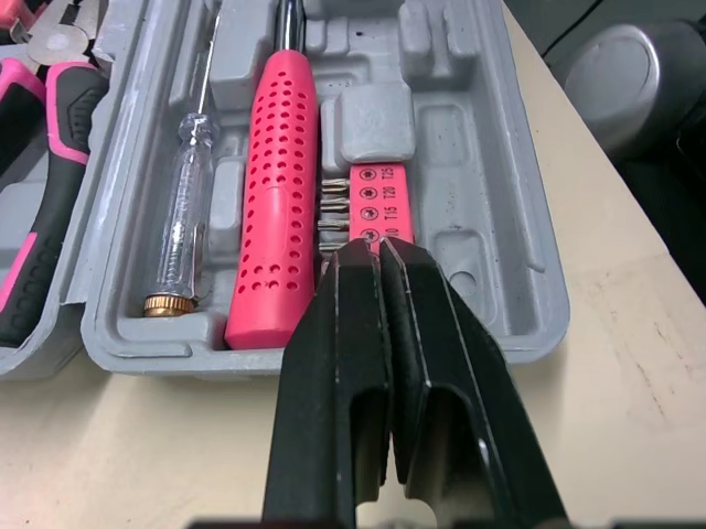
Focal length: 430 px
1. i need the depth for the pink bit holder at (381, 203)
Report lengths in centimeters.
12.2 cm
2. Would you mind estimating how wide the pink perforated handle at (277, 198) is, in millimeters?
21 mm
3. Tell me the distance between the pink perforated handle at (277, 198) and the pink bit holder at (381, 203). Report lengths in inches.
1.1 in
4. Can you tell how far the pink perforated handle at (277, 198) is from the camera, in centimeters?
12.1 cm
